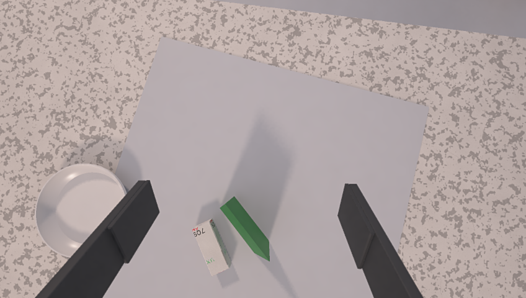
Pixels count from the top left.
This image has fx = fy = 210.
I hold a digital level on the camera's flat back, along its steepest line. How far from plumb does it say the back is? Roughly 85 deg
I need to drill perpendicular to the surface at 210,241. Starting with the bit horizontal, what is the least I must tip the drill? Roughly 90 deg
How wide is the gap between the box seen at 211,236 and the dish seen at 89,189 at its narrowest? Roughly 0.07 metres
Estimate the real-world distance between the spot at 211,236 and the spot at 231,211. Roughly 0.06 metres
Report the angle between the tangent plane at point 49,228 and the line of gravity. Roughly 41 deg
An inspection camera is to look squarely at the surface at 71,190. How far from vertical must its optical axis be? Roughly 0 deg
